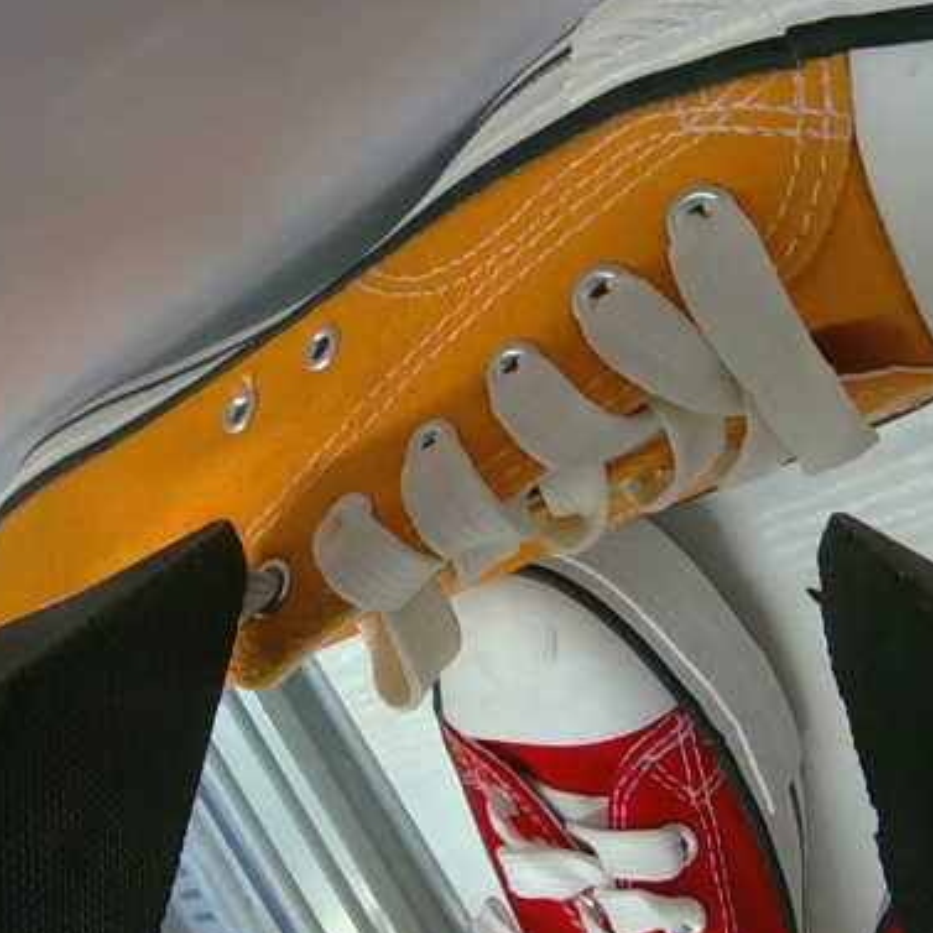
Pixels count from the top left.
Operator: Poking the orange shoe at [830, 164] so it drifts toward the red shoe at [622, 736]: left or right side, as the camera sees it? Answer in JSON.
Robot: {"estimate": "right"}
Operator: A sideways reach starts at the orange shoe at [830, 164] and ends at the red shoe at [622, 736]. Which image direction is that, right or left? Answer in JSON.
Robot: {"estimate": "left"}
Operator: If the camera may only move in a straight line, which of the red shoe at [622, 736] or the orange shoe at [830, 164] is the shorter trip to bump? Answer in JSON.
Robot: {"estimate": "the orange shoe"}
Operator: Someone ordered these by distance from the lens, farthest first: the red shoe at [622, 736], then the orange shoe at [830, 164]. Is that wrong or correct? Answer in JSON.
Robot: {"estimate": "correct"}
